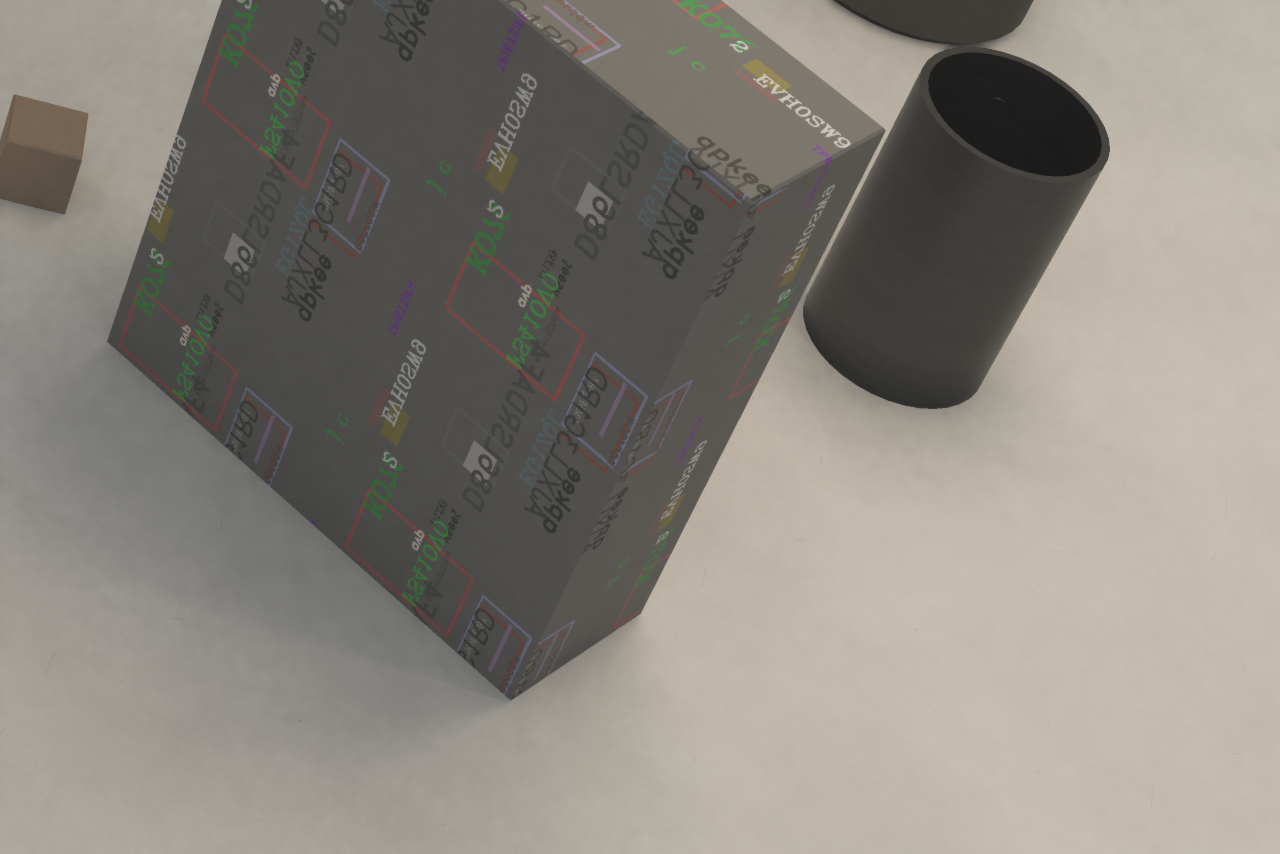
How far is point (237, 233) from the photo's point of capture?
1.004 meters

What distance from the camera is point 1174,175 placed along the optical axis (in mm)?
1341

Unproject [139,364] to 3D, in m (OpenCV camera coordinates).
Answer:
(-0.154, -0.019, 1.052)

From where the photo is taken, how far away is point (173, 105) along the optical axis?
1.155 metres

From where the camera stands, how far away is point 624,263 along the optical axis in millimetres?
917

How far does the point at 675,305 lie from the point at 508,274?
0.187 ft

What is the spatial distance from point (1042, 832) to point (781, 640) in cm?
10.0

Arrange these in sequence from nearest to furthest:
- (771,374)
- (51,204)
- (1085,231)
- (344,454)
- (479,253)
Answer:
(479,253) < (344,454) < (51,204) < (771,374) < (1085,231)

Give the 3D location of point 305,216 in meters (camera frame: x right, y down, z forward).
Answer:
(-0.096, -0.060, 0.985)

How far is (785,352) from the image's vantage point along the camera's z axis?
1.174 metres

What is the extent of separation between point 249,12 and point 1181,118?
0.521 metres

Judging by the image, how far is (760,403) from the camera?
45.24 inches

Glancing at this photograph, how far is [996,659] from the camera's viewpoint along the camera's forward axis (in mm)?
1097

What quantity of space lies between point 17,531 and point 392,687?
11.7cm

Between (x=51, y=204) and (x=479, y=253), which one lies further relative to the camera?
(x=51, y=204)

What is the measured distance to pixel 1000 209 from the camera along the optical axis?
1.119m

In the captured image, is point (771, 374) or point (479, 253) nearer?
point (479, 253)
